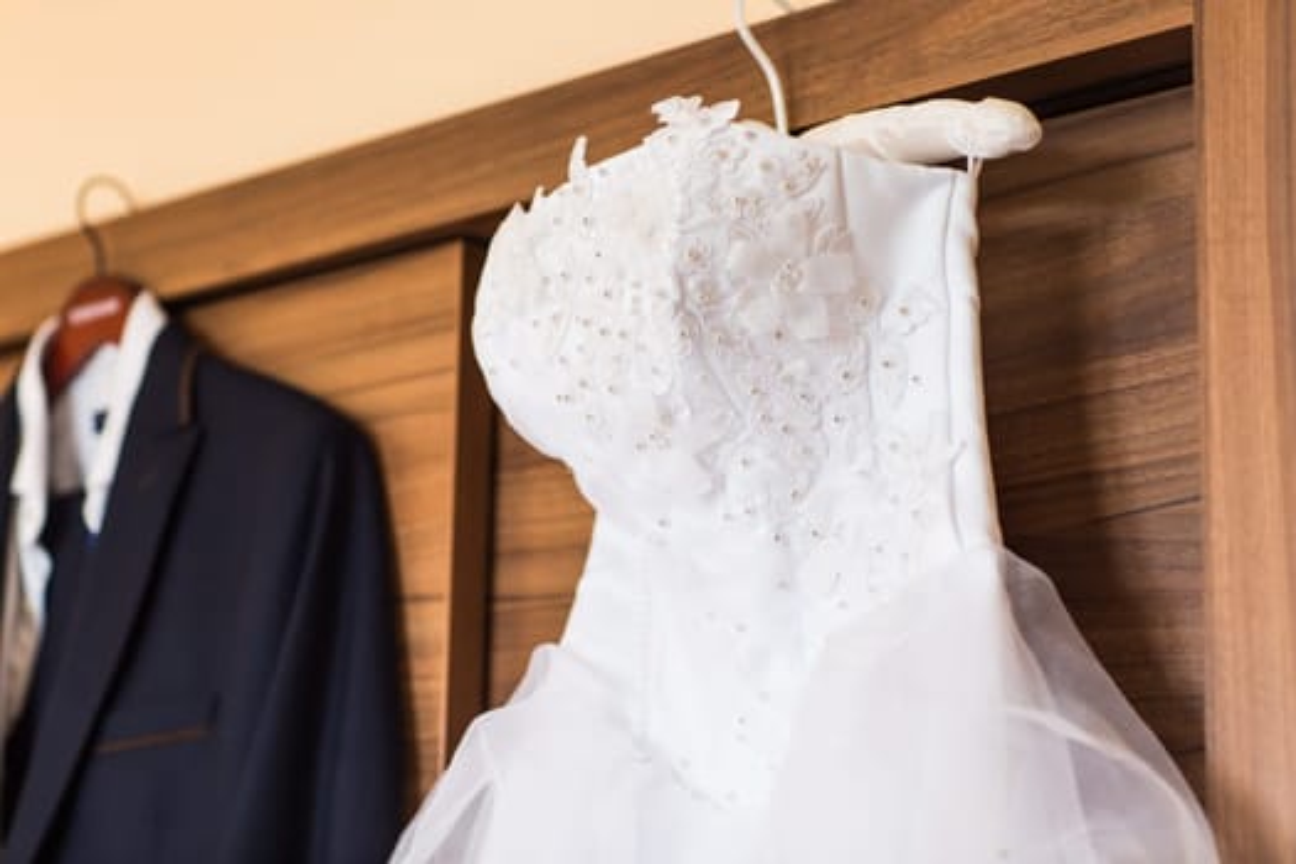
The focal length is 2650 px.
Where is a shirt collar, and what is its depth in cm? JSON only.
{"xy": [112, 425], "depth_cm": 210.8}
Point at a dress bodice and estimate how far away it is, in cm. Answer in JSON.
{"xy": [741, 411], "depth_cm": 165.1}
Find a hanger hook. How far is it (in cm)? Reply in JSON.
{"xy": [90, 225], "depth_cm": 221.2}
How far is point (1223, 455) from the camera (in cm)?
157.3
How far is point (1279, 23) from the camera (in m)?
1.598
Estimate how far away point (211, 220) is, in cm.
210.8
